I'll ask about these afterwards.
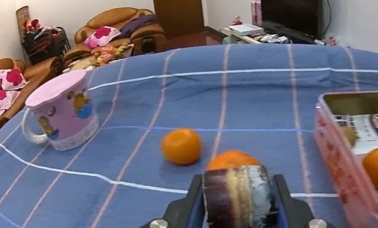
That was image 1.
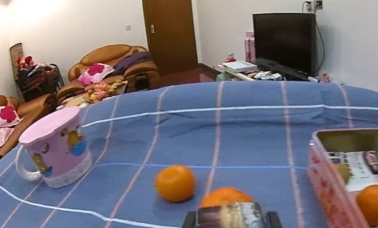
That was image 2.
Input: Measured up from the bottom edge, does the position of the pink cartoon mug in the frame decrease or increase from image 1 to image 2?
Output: Decrease
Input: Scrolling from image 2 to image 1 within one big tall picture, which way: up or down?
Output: Down
